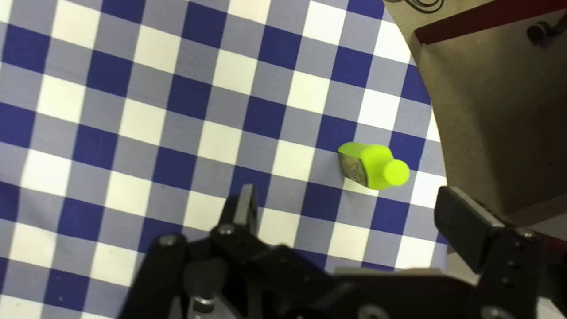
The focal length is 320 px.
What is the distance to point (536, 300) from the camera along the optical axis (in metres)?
0.080

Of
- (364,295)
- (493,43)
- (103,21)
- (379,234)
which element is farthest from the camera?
(493,43)

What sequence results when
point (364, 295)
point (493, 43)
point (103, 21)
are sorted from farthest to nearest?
point (493, 43)
point (103, 21)
point (364, 295)

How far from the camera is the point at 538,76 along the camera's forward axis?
4.061ft

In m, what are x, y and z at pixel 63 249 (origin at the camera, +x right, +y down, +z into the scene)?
(-0.245, 0.100, 0.362)

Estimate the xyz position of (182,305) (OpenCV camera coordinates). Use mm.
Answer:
(-29, 42, 94)

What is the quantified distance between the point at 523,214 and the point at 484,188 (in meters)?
0.188

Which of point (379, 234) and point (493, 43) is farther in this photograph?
point (493, 43)

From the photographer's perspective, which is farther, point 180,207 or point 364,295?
point 180,207

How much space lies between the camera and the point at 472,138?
4.051 feet

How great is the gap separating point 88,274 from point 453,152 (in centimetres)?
123.6

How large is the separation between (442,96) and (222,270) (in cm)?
128.3

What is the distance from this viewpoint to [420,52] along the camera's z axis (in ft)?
3.888

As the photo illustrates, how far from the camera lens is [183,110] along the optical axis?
366 millimetres

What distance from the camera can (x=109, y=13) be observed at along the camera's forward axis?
1.145 ft

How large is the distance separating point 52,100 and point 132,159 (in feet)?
0.335

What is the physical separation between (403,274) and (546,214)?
5.051 feet

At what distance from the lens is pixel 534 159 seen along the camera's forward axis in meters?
1.273

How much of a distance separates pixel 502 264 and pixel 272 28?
0.339m

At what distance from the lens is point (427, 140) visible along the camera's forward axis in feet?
1.313

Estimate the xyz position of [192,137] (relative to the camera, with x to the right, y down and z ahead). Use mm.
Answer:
(-103, -26, 369)

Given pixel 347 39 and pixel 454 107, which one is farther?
pixel 454 107

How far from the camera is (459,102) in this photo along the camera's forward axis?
3.984ft
